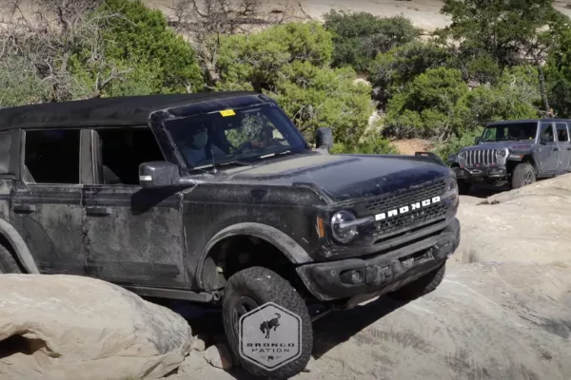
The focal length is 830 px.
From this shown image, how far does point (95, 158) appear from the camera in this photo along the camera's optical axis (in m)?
6.18

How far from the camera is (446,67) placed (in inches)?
1423

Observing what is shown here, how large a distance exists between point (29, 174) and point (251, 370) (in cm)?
250

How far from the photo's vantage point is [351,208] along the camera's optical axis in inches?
199

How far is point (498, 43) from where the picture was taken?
37.4 metres

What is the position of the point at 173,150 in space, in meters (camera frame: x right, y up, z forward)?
(-0.78, 0.28, 5.80)

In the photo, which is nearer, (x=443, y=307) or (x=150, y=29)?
(x=443, y=307)

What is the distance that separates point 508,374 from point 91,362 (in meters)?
2.74

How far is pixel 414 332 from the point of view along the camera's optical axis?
236 inches

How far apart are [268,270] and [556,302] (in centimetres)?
293

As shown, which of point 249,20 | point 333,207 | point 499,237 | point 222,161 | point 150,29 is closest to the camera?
point 333,207

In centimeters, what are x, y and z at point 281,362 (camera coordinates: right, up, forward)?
(-3, -109, 523)

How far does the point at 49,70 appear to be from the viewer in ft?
63.4

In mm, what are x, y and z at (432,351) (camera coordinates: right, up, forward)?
(1019, -1124, 5758)

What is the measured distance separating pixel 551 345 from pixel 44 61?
51.9ft

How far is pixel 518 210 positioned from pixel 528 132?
7.75 meters

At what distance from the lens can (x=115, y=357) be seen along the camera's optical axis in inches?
204

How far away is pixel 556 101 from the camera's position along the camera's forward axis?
33.4 m

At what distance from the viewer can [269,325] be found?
17.3ft

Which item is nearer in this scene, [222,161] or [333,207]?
[333,207]

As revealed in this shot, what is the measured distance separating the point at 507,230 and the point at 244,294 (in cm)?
493

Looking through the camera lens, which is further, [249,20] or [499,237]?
[249,20]

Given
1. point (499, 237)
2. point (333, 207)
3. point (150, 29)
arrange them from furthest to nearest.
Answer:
point (150, 29) → point (499, 237) → point (333, 207)
